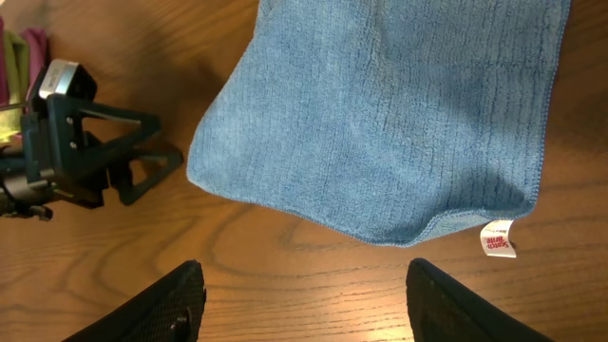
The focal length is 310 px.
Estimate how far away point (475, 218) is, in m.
0.20
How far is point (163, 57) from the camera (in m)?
0.37
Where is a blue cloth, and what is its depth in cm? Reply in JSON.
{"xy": [370, 132], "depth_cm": 25.0}
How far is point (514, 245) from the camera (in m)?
0.20
